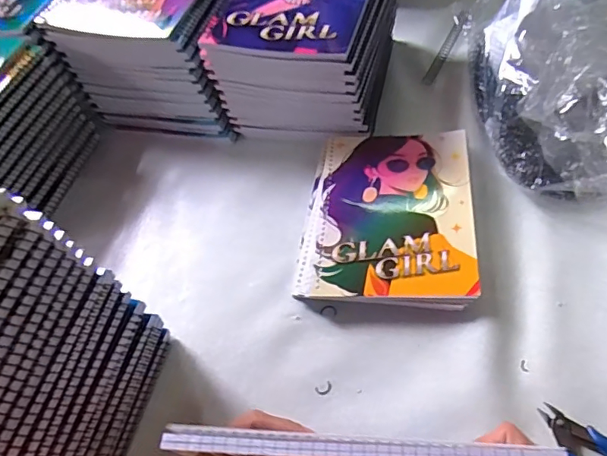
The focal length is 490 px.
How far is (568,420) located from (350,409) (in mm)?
170

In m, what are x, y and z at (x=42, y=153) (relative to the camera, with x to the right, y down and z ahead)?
(-0.261, -0.072, 0.564)

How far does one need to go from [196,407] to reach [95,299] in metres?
0.12

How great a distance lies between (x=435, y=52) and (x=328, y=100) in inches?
7.80

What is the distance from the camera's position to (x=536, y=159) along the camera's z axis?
44.0 cm

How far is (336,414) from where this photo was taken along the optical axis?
384 millimetres

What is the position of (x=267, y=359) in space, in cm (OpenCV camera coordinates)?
(-2.9, 11.4, 42.4)

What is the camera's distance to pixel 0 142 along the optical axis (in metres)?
0.52

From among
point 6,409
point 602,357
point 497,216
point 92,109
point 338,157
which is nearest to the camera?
point 6,409

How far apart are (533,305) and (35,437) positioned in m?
0.38

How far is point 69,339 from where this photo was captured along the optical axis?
0.34 metres

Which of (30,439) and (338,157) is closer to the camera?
(30,439)

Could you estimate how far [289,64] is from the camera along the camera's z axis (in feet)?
1.62

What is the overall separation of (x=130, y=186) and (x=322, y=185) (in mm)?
218

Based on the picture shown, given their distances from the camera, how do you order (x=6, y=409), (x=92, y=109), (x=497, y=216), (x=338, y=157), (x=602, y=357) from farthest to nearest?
(x=92, y=109)
(x=338, y=157)
(x=497, y=216)
(x=602, y=357)
(x=6, y=409)

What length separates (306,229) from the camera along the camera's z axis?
1.592ft

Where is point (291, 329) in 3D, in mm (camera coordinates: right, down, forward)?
(-9, 91, 436)

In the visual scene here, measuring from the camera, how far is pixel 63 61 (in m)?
0.59

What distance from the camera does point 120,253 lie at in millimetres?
517

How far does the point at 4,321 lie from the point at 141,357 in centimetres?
13.4

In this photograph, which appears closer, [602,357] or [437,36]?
[602,357]

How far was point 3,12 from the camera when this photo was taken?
0.59 metres

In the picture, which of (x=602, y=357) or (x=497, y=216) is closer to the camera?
(x=602, y=357)
